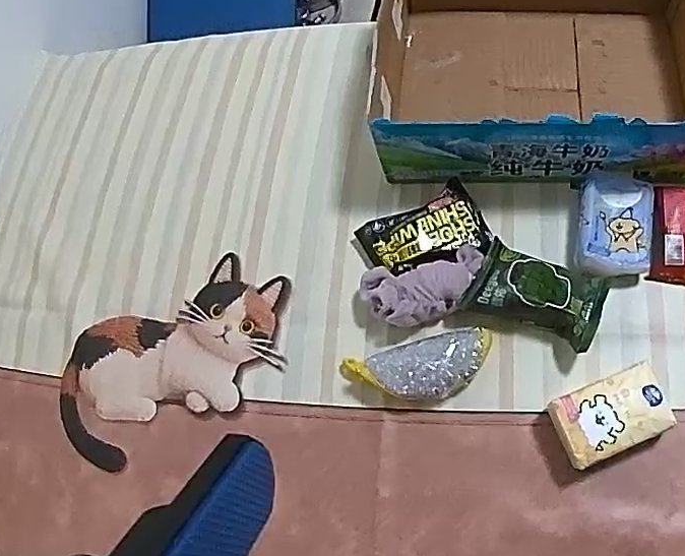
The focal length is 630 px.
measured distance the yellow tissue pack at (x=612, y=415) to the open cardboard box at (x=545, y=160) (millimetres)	243
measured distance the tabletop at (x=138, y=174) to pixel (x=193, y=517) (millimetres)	662
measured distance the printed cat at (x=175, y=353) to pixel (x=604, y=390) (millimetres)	407
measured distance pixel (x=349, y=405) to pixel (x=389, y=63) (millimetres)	341
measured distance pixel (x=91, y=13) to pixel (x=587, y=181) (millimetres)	836
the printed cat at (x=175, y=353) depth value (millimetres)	612
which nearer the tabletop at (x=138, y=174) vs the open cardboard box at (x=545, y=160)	open cardboard box
